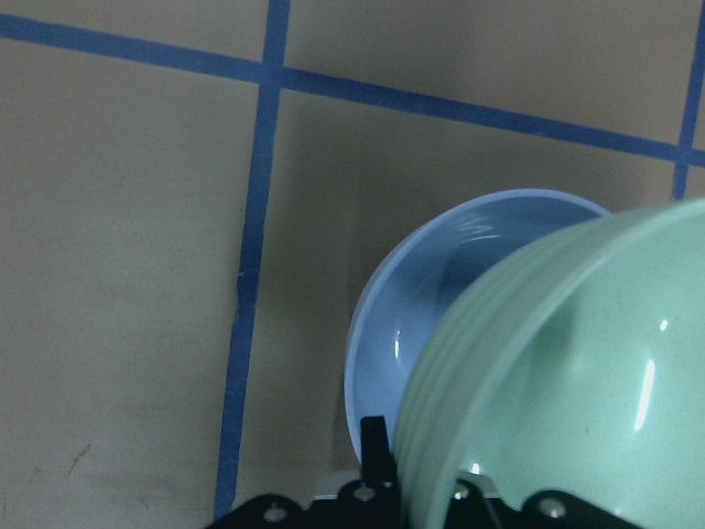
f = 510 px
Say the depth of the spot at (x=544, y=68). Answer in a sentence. It's 272 mm away.
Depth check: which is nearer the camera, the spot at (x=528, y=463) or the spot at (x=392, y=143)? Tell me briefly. the spot at (x=528, y=463)
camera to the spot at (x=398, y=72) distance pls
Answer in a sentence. It's roughly 254 mm from the lens.
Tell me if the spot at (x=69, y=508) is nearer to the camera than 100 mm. No.
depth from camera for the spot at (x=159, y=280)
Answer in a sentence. The camera is 239 mm from the spot at (x=159, y=280).
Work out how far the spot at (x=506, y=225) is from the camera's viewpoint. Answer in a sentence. I'd say 240 mm.
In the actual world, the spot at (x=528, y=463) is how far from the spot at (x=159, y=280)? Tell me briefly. Looks like 175 mm.
